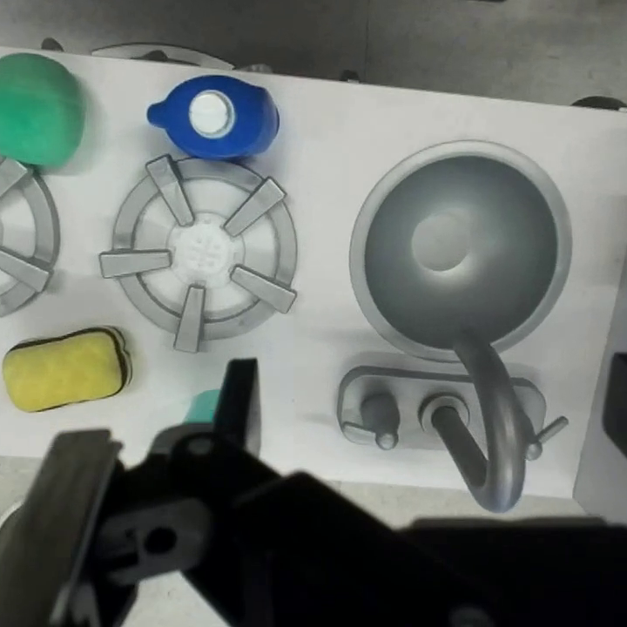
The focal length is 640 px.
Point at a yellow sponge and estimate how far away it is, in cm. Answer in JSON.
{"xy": [64, 370], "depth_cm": 46.3}
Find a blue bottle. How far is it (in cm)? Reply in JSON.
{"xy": [252, 117], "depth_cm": 39.0}
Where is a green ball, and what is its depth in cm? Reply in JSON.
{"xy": [29, 110], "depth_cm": 41.4}
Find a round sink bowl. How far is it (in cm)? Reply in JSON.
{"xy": [513, 235], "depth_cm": 46.9}
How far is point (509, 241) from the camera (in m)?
0.47
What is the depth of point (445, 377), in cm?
47.9
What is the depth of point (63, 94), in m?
0.42
